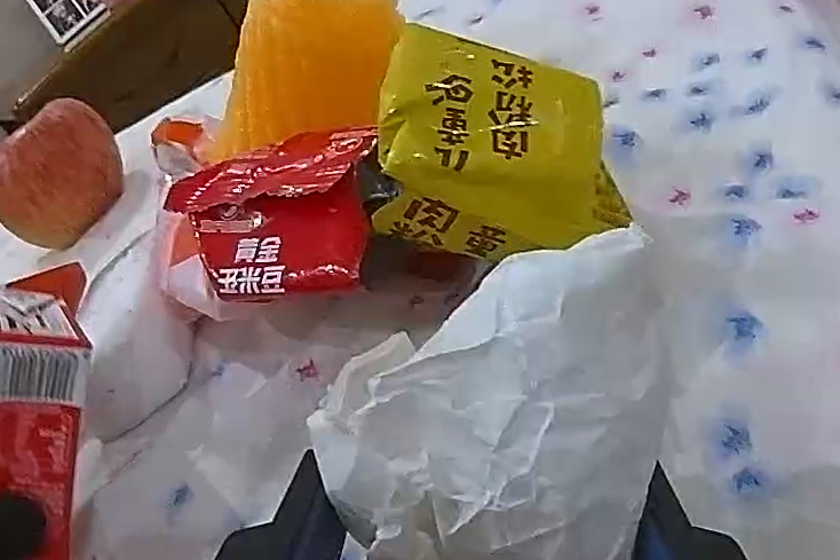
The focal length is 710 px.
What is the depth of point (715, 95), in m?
0.20
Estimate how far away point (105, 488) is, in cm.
20.7
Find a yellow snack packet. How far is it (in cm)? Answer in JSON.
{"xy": [489, 139], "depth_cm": 14.6}
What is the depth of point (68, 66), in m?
1.11
